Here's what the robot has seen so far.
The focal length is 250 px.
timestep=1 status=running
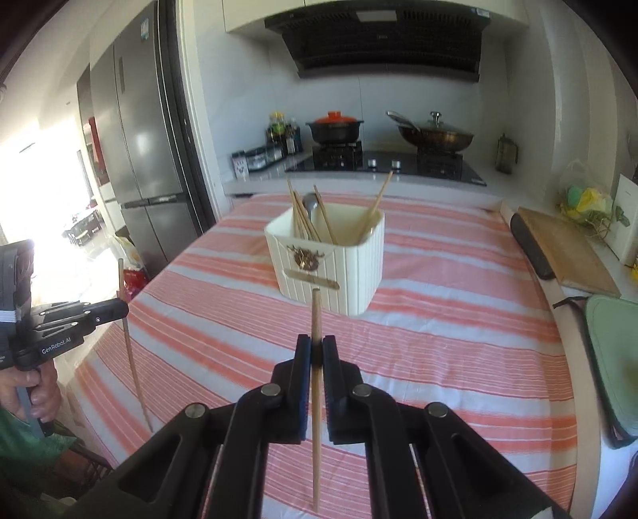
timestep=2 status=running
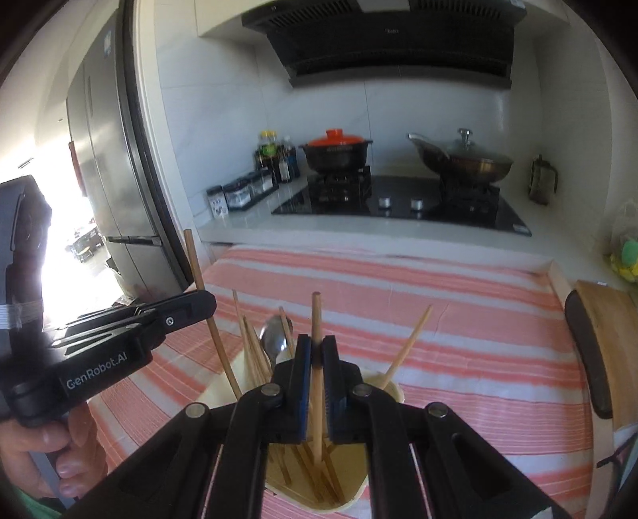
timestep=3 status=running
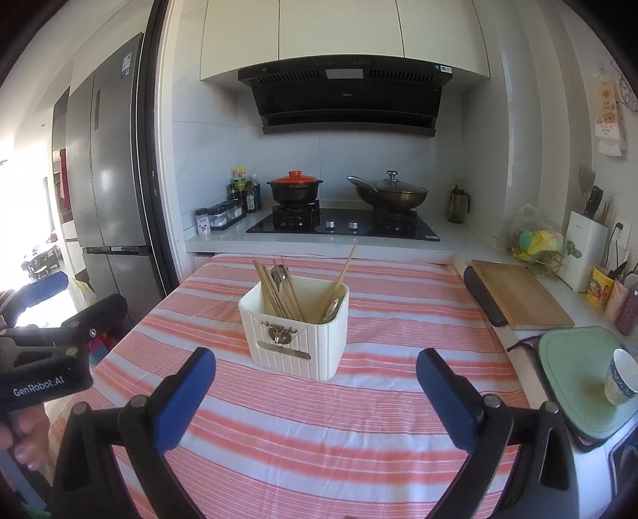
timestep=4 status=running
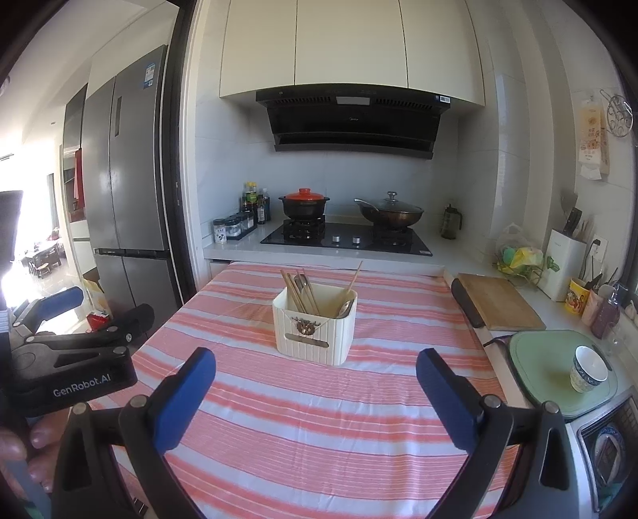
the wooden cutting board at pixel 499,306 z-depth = 548 millimeters
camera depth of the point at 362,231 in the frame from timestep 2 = 551 millimeters
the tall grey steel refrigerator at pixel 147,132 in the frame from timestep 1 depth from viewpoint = 778 millimeters
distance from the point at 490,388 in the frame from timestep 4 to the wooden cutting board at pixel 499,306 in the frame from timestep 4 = 266 millimeters
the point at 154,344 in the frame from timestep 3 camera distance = 446 millimeters
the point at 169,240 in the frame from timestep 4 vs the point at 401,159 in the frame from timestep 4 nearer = The point at 169,240 in the frame from timestep 4
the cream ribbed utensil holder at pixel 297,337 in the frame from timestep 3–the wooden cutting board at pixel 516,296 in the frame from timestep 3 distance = 518 millimeters
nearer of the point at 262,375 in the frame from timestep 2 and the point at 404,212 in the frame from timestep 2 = The point at 262,375 in the frame from timestep 2
